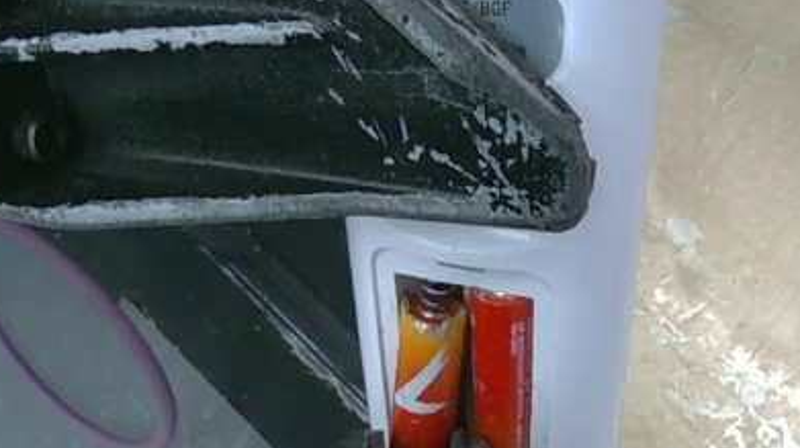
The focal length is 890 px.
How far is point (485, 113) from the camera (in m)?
0.099
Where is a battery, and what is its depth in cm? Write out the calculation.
Location: (432, 305)
Endpoints: (393, 409), (458, 414)
Apparent span = √((458 − 393)² + (414 − 409)²) = 65 px
Real span ≈ 1.0 cm
Distance from the camera = focal length × real span ÷ apparent span = 890 × 1.0 ÷ 65 = 13.7 cm
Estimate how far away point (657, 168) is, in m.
0.279
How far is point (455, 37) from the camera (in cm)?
9.5
